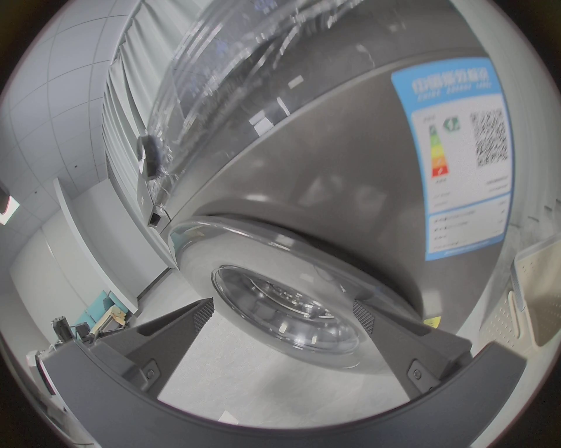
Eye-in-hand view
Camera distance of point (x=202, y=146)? 9 centimeters
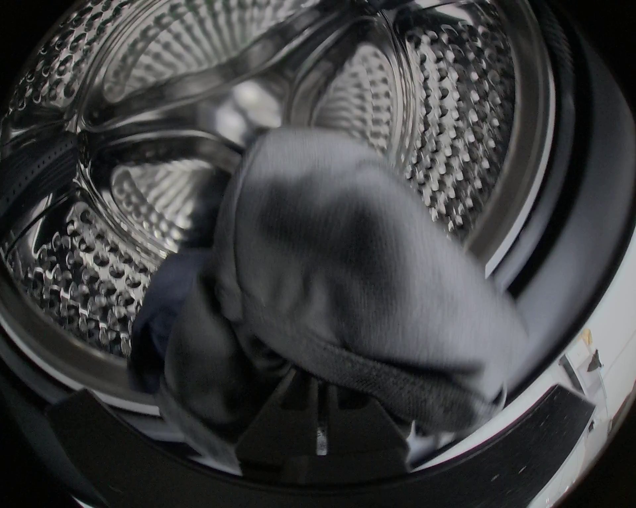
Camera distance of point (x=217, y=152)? 16 centimeters
